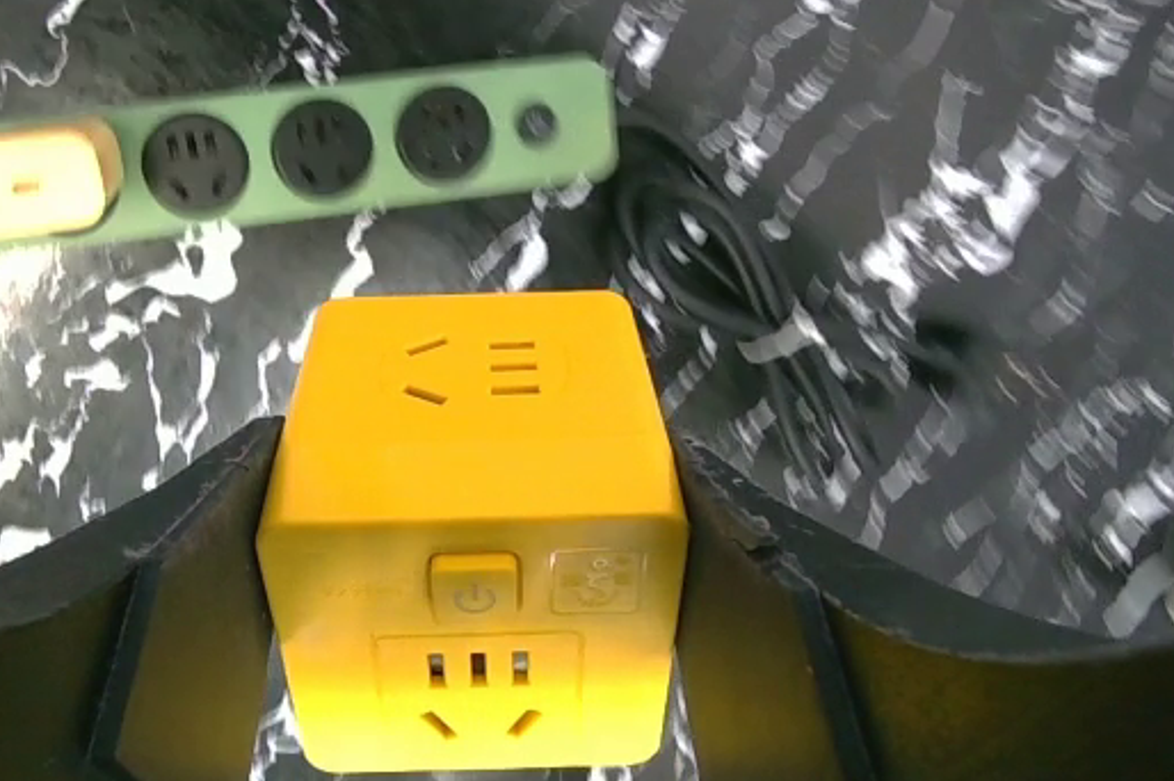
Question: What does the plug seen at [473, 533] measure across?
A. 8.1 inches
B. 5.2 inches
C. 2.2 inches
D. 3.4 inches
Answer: C. 2.2 inches

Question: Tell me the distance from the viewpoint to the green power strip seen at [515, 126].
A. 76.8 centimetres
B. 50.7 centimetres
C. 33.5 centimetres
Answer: C. 33.5 centimetres

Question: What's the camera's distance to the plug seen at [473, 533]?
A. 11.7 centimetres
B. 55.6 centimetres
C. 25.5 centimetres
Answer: A. 11.7 centimetres

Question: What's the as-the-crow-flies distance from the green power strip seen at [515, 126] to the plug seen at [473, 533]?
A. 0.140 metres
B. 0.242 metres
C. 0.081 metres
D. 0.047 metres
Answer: B. 0.242 metres

